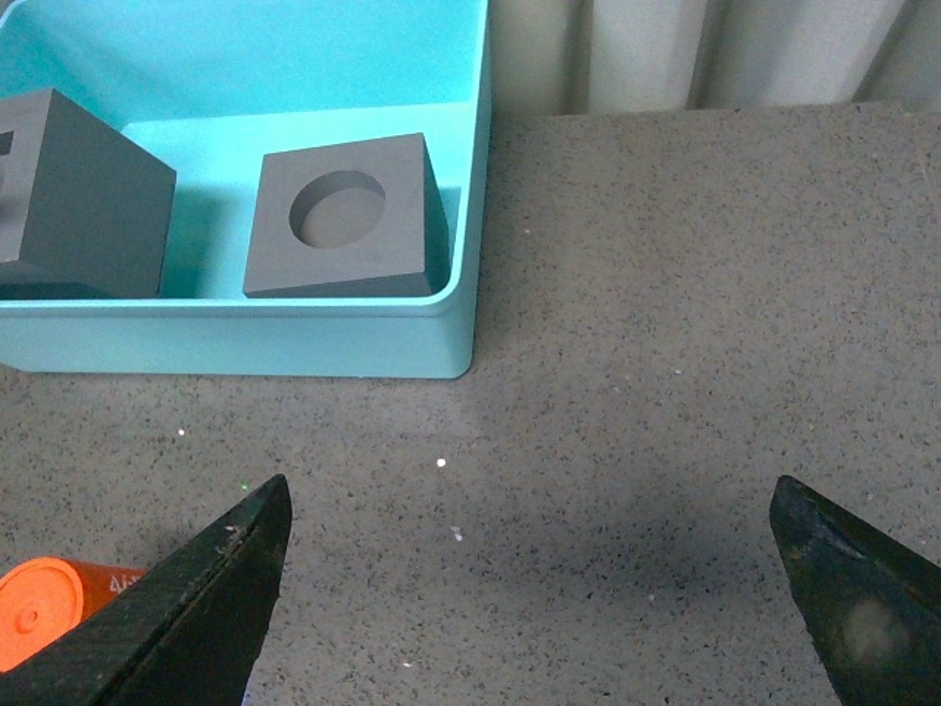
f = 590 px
Question: If the robot moves its gripper to the left, does the gripper head away from the box located at (216, 84)? Write 1 for yes and 0 for no.
Answer: 0

Question: to line up with the square-recess cube located at (86, 199), should the gripper go left or right?
Answer: left

Question: would the orange cylinder located at (50, 594) travel farther from the camera or closer to it on its way to the box located at (216, 84)?
Answer: farther

Question: which way vertically in the image should the gripper go to move toward the orange cylinder located at (50, 594), down or up?
Answer: down

